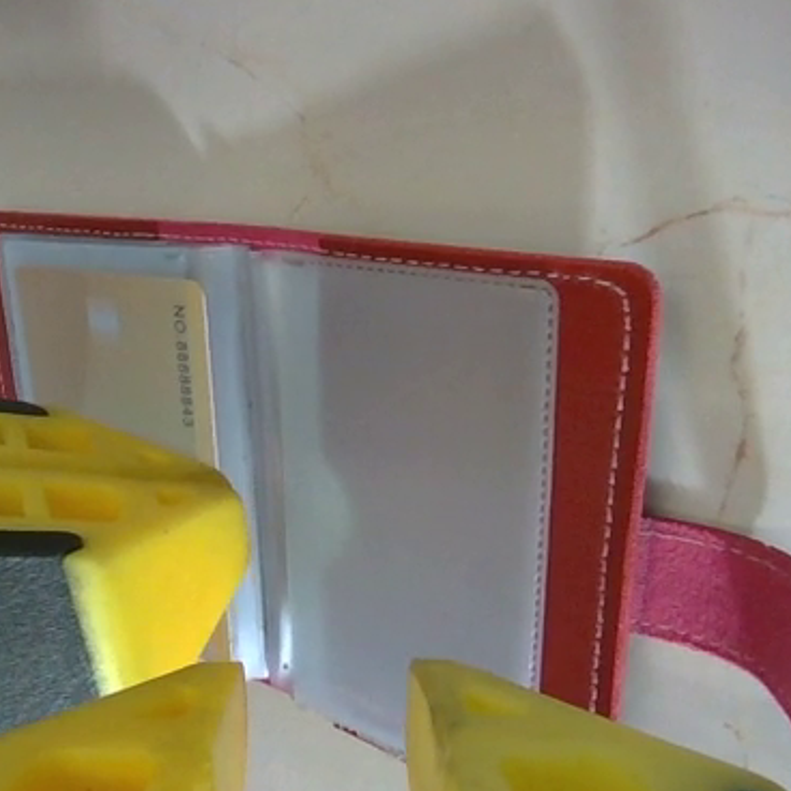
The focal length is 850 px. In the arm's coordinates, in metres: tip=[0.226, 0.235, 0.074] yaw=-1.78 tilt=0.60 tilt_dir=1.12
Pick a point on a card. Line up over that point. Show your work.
Card: at (138, 349)
Where the gripper would land: (529, 503)
Offset right in the picture ≈ -0.079 m
Offset up in the picture ≈ 0.017 m
Picture right, in the arm's axes = (cos(yaw), sin(yaw)) = (cos(-1.78), sin(-1.78)) = (-0.208, -0.978)
Picture up, in the arm's axes = (-sin(yaw), cos(yaw)) = (0.978, -0.208)
Move = offset right × picture right + offset up × picture up = -0.079 × (-0.208, -0.978) + 0.017 × (0.978, -0.208) = (0.033, 0.074) m
Target = tip + move = (0.226, 0.235) + (0.033, 0.074) = (0.259, 0.309) m
Distance to move = √(0.033² + 0.074²) = 0.081 m
Lined up before moving (within 0.02 m)? 0.081 ≥ 0.02, so no
